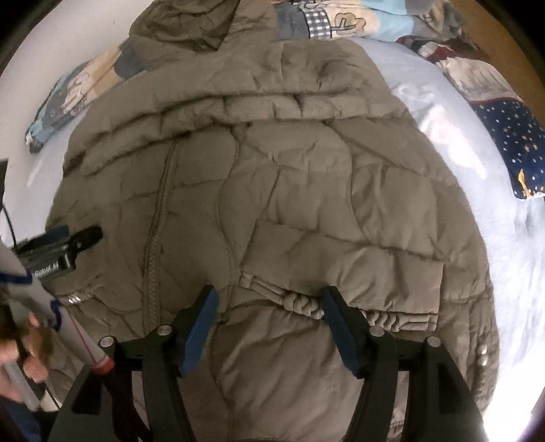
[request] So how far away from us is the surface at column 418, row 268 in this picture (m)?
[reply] 0.112 meters from the camera.
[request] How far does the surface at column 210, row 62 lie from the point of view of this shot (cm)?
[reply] 15.7 centimeters.
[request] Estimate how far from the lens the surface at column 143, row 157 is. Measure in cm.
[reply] It's about 17.8 centimeters away.
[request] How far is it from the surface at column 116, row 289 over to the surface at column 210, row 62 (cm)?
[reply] It comes to 23.4 centimeters.
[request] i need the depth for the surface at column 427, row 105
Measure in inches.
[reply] It's about 8.3 inches away.
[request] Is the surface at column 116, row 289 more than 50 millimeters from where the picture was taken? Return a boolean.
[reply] True
